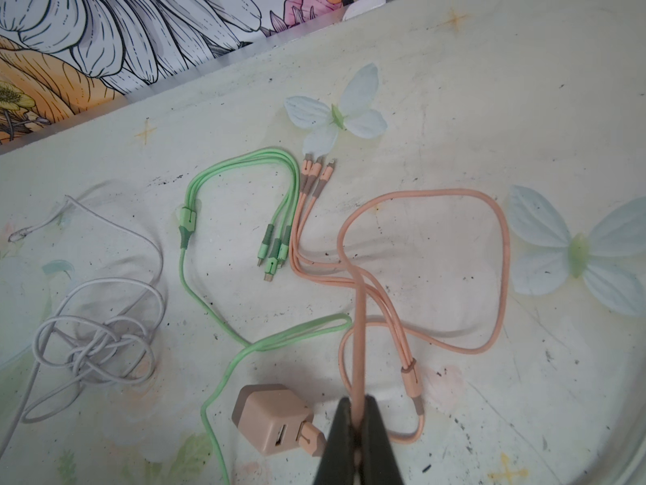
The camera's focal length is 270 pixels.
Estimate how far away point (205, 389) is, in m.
0.25
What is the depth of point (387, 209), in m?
0.25
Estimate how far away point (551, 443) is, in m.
0.18
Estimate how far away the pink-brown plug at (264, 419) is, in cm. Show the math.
Real span ≈ 5.8 cm
Edge pixels: (232, 419), (312, 421)
Span in pixels = √((312 - 232)² + (421 - 419)²) = 80 px
Distance from the camera = focal length · real span / span in pixels = 270 · 5.8 / 80 = 19.6 cm
